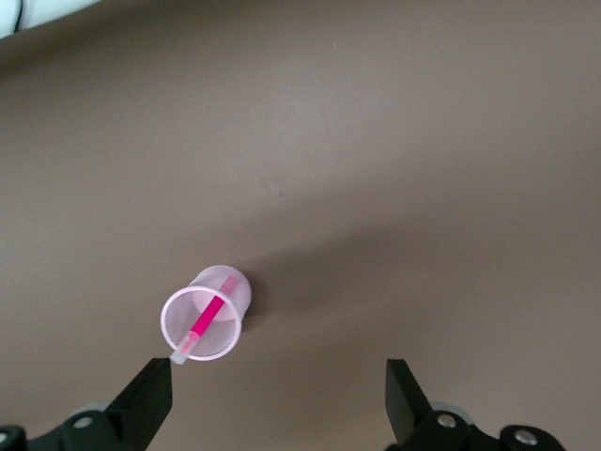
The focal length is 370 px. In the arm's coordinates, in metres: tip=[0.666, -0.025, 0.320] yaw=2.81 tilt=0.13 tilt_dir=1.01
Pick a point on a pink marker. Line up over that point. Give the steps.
Pink marker: pixel (184, 349)
Spot straight below the gripper: (302, 225)
Gap right in the image ≈ -0.131 m
Gap up in the image ≈ -0.119 m
Image right, in the arm's axes = (cos(yaw), sin(yaw)) = (cos(2.81), sin(2.81)) = (-0.946, 0.326)
Image up, in the arm's axes = (-sin(yaw), cos(yaw)) = (-0.326, -0.946)
Move = gap right · image right + gap up · image up = -0.131 · (-0.946, 0.326) + (-0.119) · (-0.326, -0.946) = (0.163, 0.070) m
Goal = tip + move = (0.666, -0.025) + (0.163, 0.070) = (0.829, 0.045) m
Distance to move = √(0.163² + 0.070²) = 0.177 m
Lined up before the move (within 0.02 m)? 0.177 ≥ 0.02, so no
